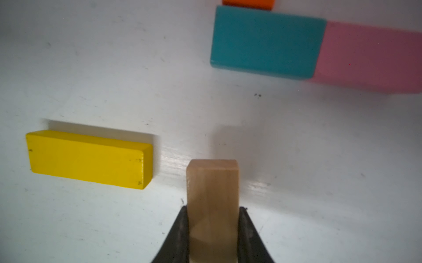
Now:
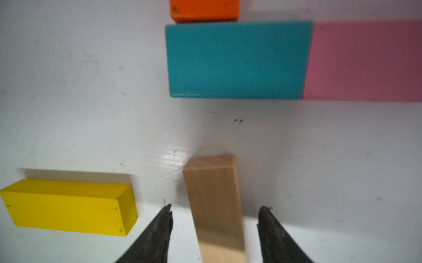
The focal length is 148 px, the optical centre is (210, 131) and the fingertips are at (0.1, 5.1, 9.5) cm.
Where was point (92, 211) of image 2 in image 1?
[115, 162]
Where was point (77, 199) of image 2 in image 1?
[103, 149]
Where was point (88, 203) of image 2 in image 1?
[113, 154]
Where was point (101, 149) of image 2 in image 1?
[131, 107]
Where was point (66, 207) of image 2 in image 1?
[90, 156]
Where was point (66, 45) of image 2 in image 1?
[120, 11]
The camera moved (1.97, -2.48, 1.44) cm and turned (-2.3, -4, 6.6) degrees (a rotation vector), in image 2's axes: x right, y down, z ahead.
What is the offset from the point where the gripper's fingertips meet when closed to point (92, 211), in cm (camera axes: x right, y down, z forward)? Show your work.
Match in image 1: (115, 162)
Lens distortion: small
Corrected for the turn = (115, 162) rotated by (2.3, 4, -6.6) degrees = (133, 164)
Disparity in y = 164 - 211 = -47 px
Pixels from centre = 164 - 131 = 33 px
Depth = (focal length × move down - pixels from centre × move ahead) / disparity = (148 × (-2.48) - 33 × 1.44) / (-47) = (-367.04 - 47.52) / (-47) = -414.56 / (-47) = 8.8 cm
Right of the camera ≈ -7.0 cm
Down from the camera ≈ 4.5 cm
Offset = (right, down, depth) - fingertips = (-7.0, 4.5, 8.8) - (0.1, 5.1, 9.5) = (-7.1, -0.6, -0.7) cm
Between the fingers? no
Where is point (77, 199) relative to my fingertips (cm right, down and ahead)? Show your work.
Match in image 1: (103, 149)
Lens distortion: small
Corrected for the turn = (103, 149) rotated by (2.3, 4, -6.6) degrees = (121, 153)
Disparity in y = 153 - 199 = -46 px
Pixels from centre = 153 - 131 = 22 px
Depth = (focal length × move down - pixels from centre × move ahead) / disparity = (148 × (-2.48) - 22 × 1.44) / (-46) = (-367.04 - 31.68) / (-46) = -398.72 / (-46) = 8.7 cm
Right of the camera ≈ -7.8 cm
Down from the camera ≈ 3.8 cm
Offset = (right, down, depth) - fingertips = (-7.8, 3.8, 8.7) - (0.1, 5.1, 9.5) = (-7.9, -1.3, -0.8) cm
Between the fingers? no
